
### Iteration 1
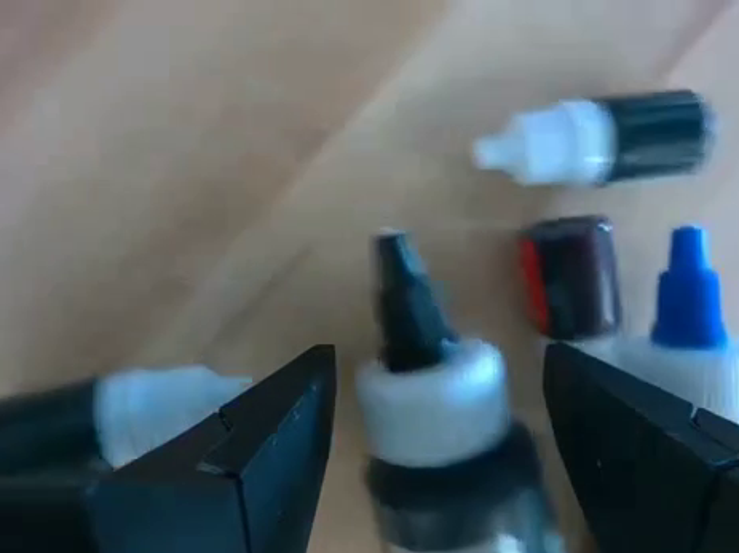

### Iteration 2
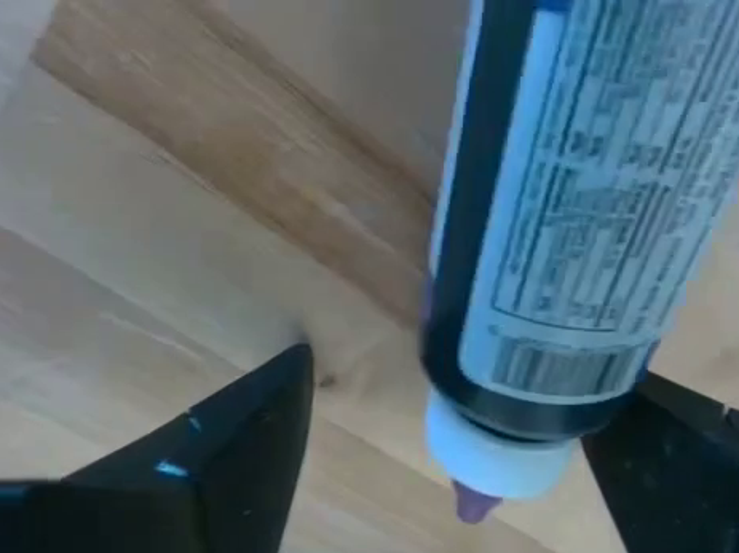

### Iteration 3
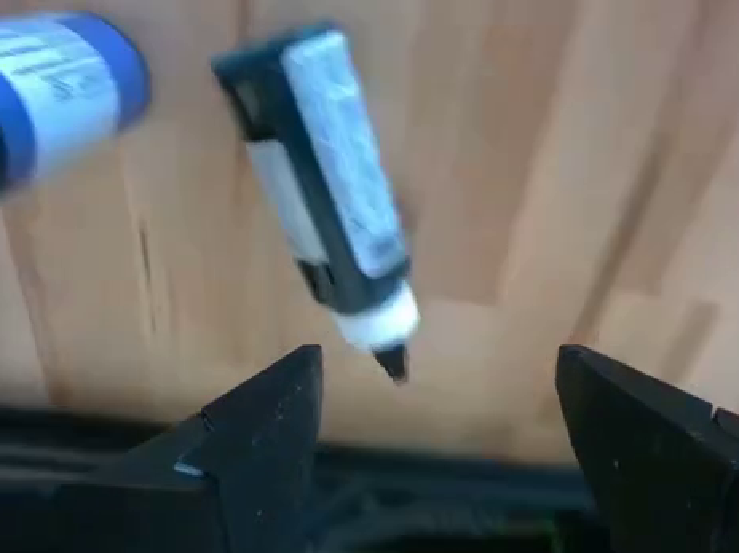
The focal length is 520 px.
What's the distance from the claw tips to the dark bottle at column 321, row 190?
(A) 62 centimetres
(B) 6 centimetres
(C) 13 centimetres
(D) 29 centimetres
(B) 6 centimetres
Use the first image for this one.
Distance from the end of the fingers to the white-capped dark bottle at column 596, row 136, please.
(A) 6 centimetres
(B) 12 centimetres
(A) 6 centimetres
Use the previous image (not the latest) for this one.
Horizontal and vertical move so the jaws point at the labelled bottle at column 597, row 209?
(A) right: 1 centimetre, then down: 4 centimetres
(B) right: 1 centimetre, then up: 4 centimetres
(B) right: 1 centimetre, then up: 4 centimetres
